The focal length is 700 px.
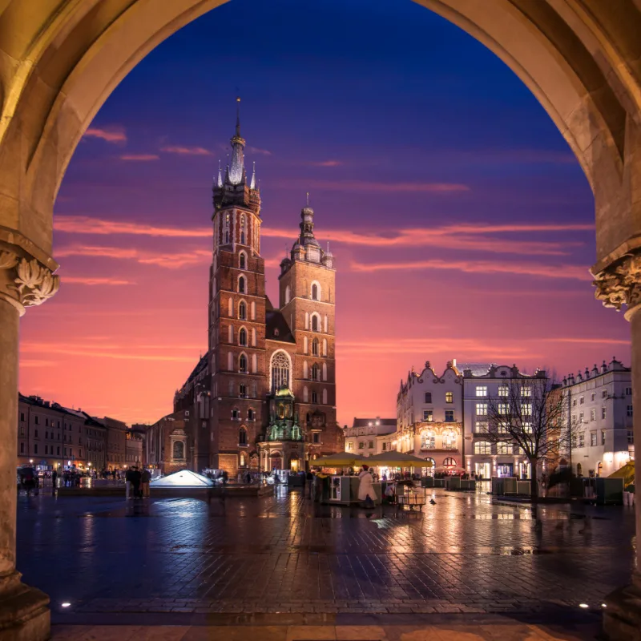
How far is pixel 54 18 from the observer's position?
6523mm

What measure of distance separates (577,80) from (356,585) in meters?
6.85

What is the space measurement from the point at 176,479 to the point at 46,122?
36.9 metres

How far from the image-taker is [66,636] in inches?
260

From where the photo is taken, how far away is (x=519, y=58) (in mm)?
8297

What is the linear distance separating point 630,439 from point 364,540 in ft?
145

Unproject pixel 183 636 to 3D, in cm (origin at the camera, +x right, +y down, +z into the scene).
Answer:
(-130, 299, 658)

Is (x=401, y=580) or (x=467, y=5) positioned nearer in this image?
(x=467, y=5)

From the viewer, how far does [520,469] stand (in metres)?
76.0

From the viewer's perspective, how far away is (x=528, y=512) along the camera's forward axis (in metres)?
25.0

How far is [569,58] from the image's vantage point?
7457 mm

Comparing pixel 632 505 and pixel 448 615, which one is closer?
pixel 448 615

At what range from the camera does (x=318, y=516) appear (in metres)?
22.7

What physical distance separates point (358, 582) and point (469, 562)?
2919 millimetres

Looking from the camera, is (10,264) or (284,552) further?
(284,552)

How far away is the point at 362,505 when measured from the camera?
92.2 feet

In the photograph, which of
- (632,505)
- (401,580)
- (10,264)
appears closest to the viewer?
(10,264)

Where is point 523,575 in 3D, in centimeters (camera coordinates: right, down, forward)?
(301, 378, 1030)

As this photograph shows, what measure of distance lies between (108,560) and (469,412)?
69930mm

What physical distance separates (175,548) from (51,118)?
905 cm

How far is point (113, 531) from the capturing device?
17016 millimetres

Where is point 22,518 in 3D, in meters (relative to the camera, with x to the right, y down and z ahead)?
(-9.33, 6.20, 21.78)

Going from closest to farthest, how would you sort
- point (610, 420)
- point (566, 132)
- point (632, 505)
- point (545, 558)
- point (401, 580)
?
point (566, 132) → point (401, 580) → point (545, 558) → point (632, 505) → point (610, 420)
